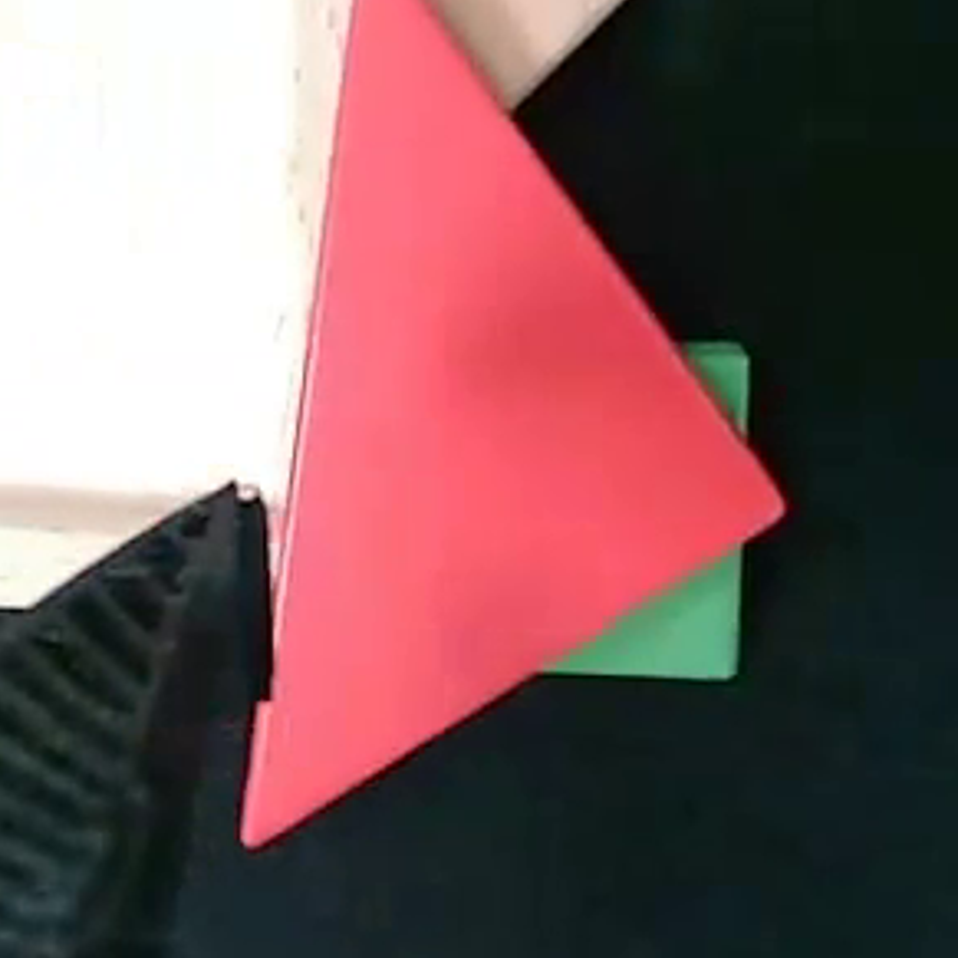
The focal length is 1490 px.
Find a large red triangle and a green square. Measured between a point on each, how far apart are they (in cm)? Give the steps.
Large red triangle: at (475, 426), depth: about 15.4 cm
Green square: at (673, 617), depth: about 15.9 cm
Difference across the image: about 3.0 cm
Depth difference = 15.9 - 15.4 = 0.5 cm
Distance = sqrt(difference across the image^2 + depth difference^2) = sqrt(3.0^2 + 0.5^2) = 3.0 cm
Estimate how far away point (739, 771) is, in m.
0.167
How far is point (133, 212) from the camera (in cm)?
16.0
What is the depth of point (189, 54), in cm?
15.5
